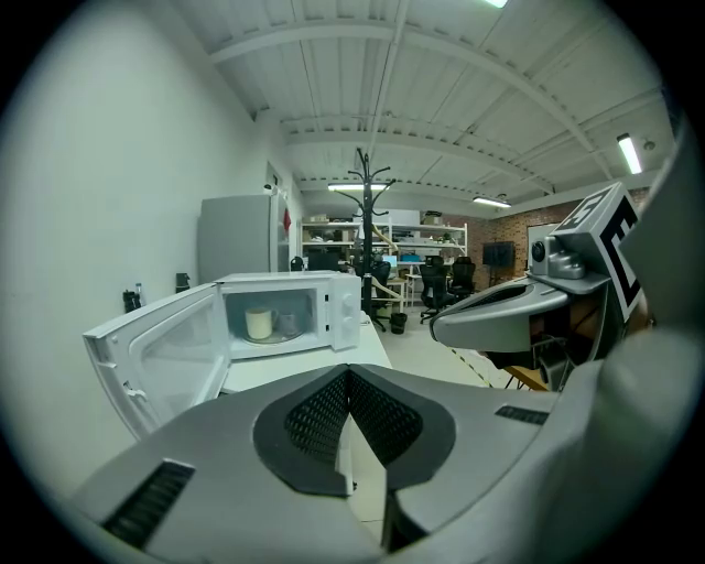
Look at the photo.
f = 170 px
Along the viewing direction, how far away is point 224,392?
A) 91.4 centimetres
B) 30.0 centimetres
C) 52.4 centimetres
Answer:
B) 30.0 centimetres
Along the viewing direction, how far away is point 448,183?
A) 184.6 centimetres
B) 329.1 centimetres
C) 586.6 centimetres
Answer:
B) 329.1 centimetres
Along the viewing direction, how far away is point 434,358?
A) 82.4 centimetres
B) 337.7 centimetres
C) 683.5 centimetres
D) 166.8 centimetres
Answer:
D) 166.8 centimetres
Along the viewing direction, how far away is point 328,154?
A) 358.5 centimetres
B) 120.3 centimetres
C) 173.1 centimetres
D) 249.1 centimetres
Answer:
D) 249.1 centimetres
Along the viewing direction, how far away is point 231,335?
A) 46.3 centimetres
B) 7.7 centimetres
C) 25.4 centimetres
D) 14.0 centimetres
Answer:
A) 46.3 centimetres
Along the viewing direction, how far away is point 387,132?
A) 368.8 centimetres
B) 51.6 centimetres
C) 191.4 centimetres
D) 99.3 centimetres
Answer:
C) 191.4 centimetres
